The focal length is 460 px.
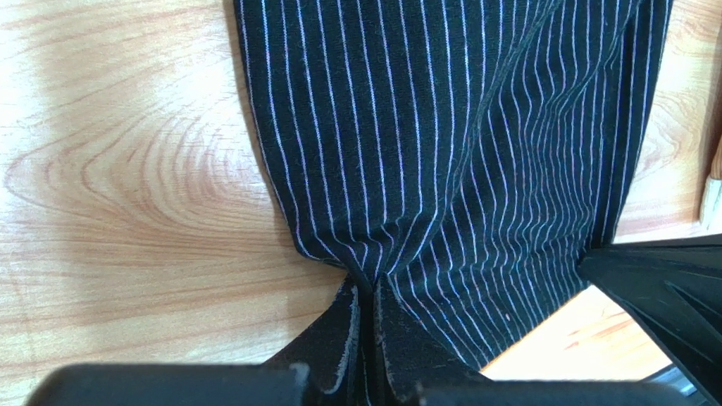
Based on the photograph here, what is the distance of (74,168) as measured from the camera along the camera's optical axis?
10.3cm

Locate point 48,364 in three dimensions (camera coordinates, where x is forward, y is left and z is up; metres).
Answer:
(0.110, 0.076, -0.039)

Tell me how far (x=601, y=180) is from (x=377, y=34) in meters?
0.13

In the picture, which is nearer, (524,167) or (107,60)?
(107,60)

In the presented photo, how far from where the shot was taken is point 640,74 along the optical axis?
0.19 metres

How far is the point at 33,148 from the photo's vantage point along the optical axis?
9.8 centimetres

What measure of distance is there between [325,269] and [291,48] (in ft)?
0.22

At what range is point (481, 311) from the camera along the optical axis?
0.18m

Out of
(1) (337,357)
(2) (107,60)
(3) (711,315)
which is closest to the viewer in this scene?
(1) (337,357)

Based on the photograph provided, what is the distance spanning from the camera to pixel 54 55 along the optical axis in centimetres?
9.6

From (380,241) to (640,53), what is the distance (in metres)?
0.14

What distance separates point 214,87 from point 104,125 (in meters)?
0.03

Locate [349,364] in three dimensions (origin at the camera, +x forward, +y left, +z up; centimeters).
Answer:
(7.8, 0.2, -2.8)

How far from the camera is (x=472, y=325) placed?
17.6 cm

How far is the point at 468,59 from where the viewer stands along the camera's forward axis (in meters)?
0.14

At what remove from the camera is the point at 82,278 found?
0.11 meters

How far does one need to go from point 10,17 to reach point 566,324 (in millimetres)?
247

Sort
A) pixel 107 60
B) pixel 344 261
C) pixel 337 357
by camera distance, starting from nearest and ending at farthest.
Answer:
1. pixel 337 357
2. pixel 107 60
3. pixel 344 261

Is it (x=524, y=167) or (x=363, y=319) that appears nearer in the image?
(x=363, y=319)

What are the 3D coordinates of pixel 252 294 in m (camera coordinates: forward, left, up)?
(0.134, 0.032, -0.027)

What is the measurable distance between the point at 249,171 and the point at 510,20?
0.313 ft

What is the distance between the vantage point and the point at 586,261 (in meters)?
0.20

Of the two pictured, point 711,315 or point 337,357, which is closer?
point 337,357
